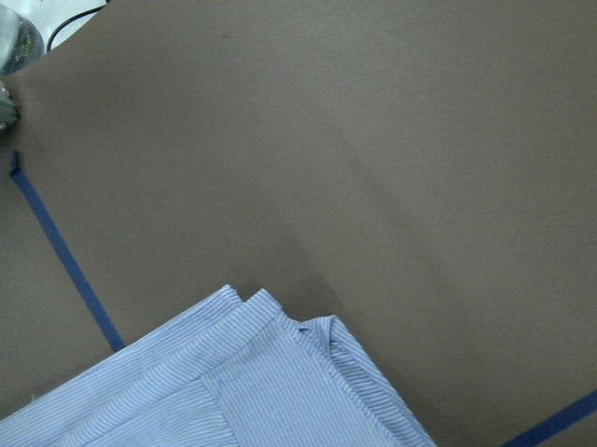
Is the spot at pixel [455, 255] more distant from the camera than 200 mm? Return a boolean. true
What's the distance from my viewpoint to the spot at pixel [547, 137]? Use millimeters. roughly 260 mm
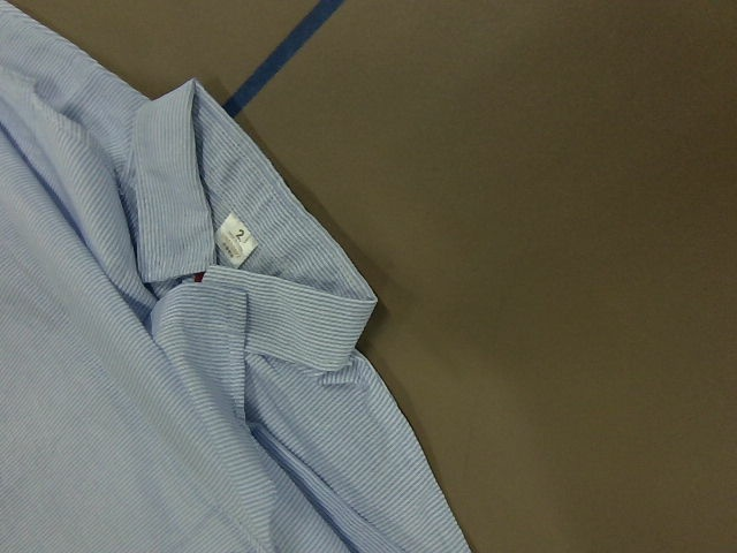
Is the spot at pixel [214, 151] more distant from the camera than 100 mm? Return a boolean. true
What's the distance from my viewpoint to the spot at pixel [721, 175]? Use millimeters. roughly 226 mm
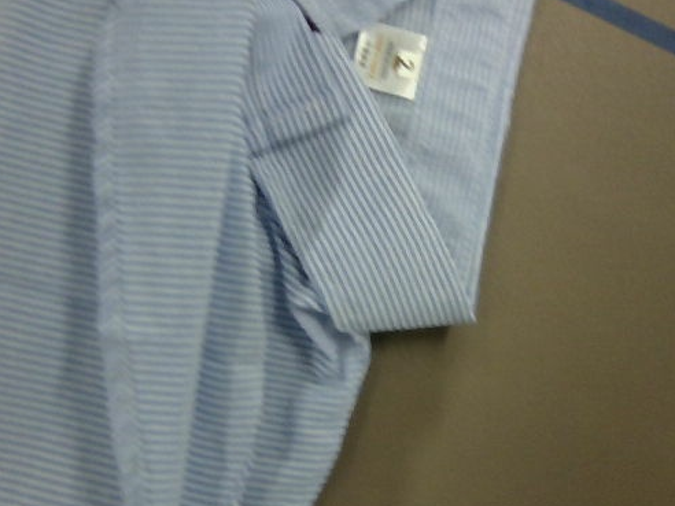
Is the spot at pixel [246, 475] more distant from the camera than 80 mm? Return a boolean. true
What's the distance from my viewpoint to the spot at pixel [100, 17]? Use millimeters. roughly 205 mm
